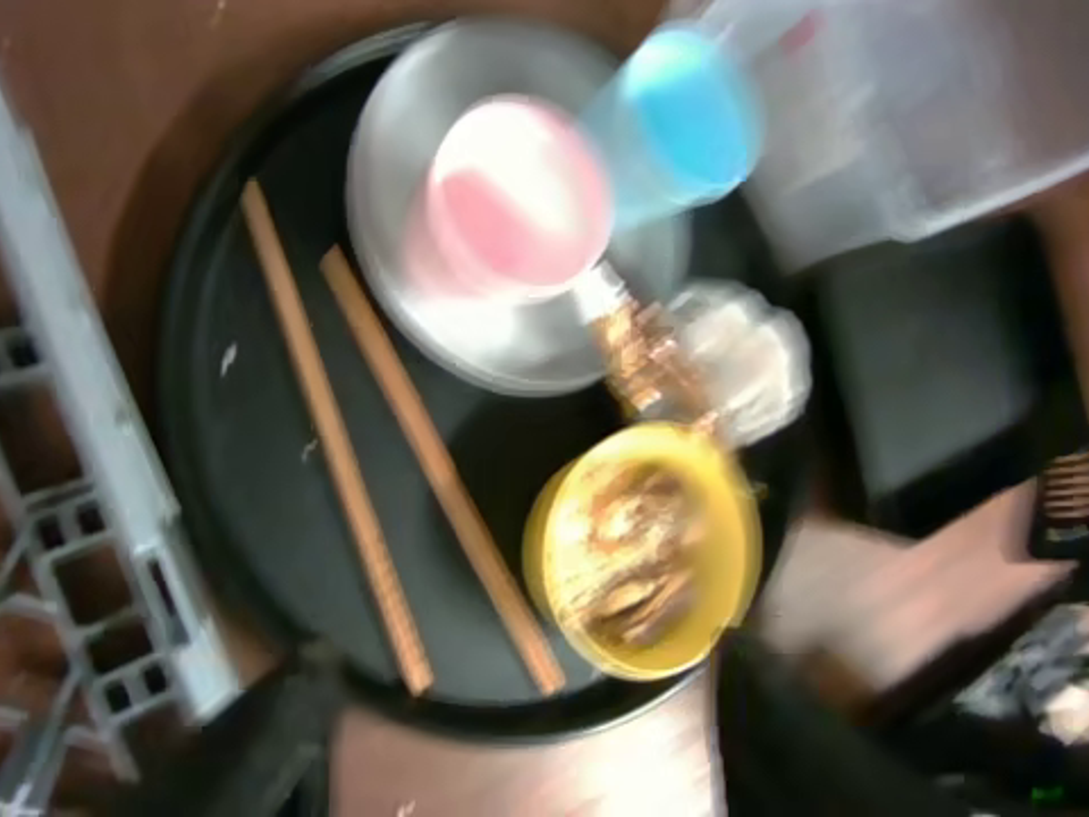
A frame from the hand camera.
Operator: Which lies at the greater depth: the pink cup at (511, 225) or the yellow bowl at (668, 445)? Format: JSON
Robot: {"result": "yellow bowl"}
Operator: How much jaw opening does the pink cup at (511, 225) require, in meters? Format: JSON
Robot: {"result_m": 0.08}
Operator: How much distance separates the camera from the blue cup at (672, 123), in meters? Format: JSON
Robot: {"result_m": 0.33}
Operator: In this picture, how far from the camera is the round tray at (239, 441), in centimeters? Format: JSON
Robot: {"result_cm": 32}
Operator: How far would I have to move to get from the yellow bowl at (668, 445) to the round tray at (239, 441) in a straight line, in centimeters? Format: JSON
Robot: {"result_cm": 20}
